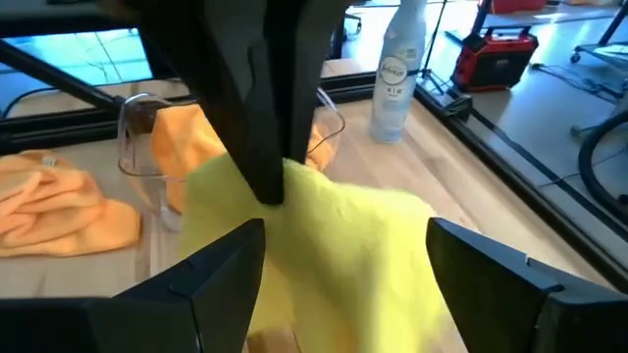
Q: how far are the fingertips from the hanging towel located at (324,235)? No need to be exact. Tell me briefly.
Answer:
Estimated at 1 centimeter.
